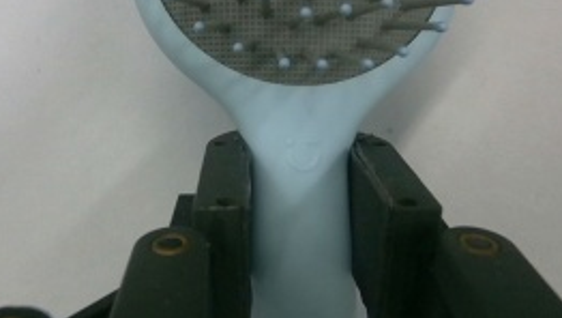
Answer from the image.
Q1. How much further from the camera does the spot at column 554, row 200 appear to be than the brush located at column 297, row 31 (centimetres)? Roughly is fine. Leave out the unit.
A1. 4

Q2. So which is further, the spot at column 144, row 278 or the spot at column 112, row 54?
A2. spot at column 112, row 54

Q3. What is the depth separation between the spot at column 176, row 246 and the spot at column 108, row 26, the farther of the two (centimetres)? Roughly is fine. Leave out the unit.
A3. 7

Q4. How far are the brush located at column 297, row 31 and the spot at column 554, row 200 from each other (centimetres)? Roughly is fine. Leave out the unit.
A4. 9

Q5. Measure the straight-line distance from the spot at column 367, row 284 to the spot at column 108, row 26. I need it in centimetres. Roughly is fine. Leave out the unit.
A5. 11

